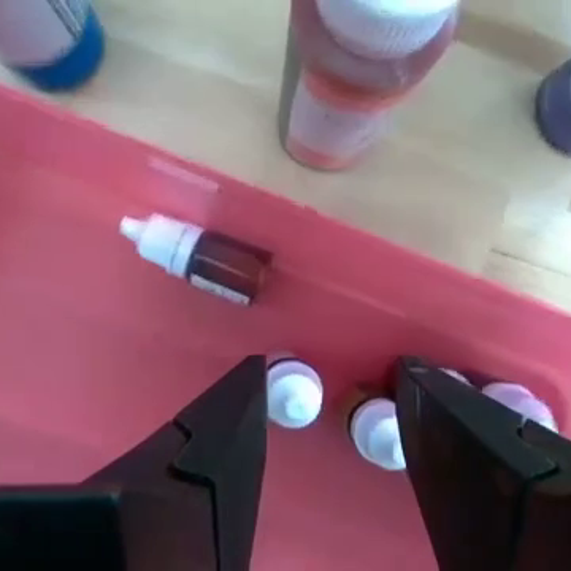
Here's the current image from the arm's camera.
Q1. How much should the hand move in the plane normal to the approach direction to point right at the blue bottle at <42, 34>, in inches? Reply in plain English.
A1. Aligning the claw with the blue bottle at <42, 34> in the end effector's frame takes 3.1 in left and 2.8 in up.

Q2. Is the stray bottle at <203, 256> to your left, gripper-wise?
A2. Yes

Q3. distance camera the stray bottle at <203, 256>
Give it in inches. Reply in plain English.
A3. The stray bottle at <203, 256> lies at roughly 6.3 in from the camera.

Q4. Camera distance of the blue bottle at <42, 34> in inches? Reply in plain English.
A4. In this image, the depth of the blue bottle at <42, 34> is roughly 5.5 in.

